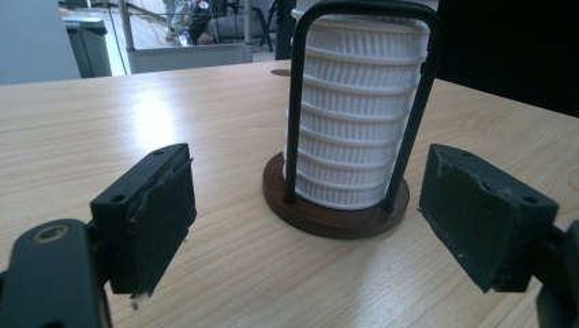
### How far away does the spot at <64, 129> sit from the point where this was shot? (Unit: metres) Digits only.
0.287

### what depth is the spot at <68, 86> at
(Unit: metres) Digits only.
0.391

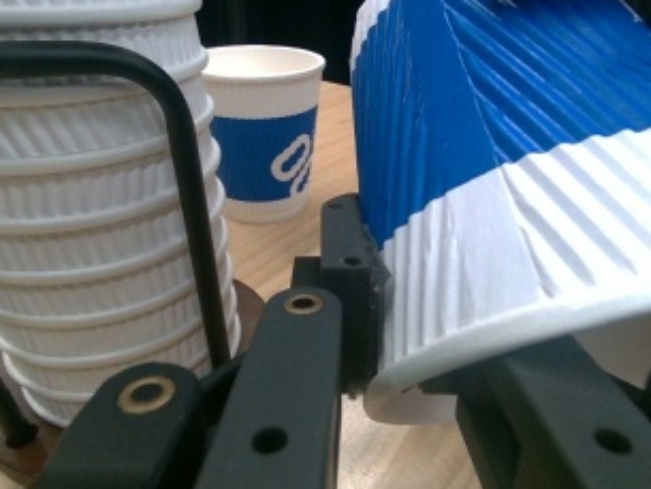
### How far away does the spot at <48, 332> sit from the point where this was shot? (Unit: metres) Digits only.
0.131

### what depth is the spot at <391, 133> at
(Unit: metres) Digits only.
0.096

